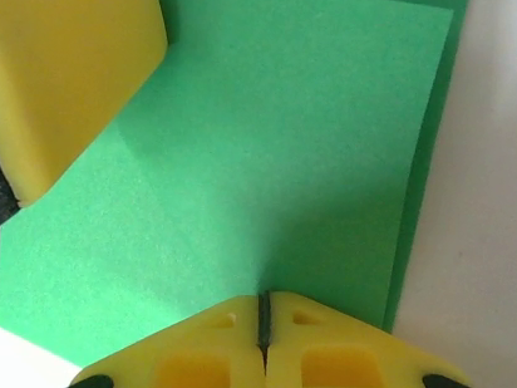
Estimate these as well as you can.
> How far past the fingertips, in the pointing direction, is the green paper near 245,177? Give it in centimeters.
1.0
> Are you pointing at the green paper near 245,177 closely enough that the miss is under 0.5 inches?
No
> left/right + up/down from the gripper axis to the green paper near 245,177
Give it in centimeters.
0.4 to the left; 2.5 up
